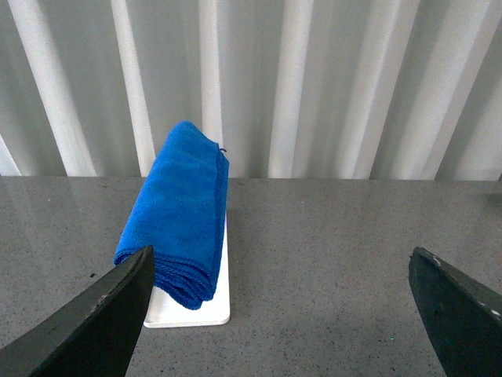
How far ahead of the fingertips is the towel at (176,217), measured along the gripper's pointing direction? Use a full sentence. Moving straight along its axis, the tool tip reaches the level of the towel at (176,217) after 17 cm.
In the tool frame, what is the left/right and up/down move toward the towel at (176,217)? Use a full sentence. The alignment correction needed for the towel at (176,217) in the end effector's frame is 8 cm to the left and 10 cm down.
